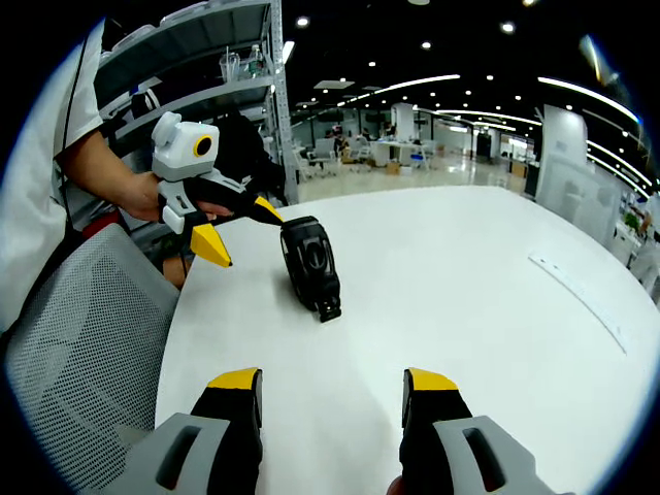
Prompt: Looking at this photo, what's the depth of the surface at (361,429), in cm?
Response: around 13 cm

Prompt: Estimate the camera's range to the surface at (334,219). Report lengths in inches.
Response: around 19 in

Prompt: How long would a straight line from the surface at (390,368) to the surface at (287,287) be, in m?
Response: around 0.17 m

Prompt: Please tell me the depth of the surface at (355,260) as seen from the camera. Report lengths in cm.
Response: around 33 cm

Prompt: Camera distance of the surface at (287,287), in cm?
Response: around 28 cm

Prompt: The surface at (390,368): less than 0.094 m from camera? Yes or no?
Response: no

